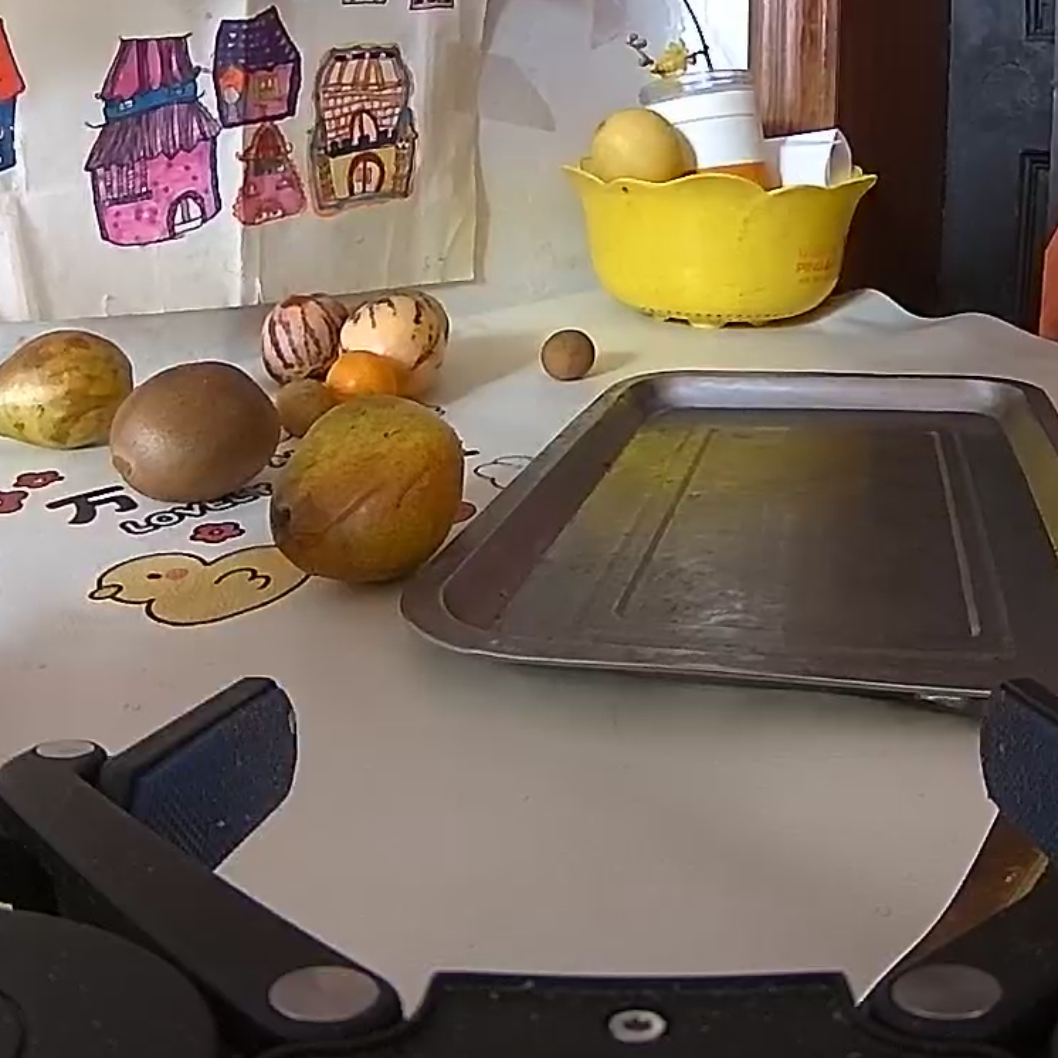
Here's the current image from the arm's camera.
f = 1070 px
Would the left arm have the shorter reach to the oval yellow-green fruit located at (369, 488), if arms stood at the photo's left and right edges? yes
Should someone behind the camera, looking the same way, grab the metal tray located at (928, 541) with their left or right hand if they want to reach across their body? left
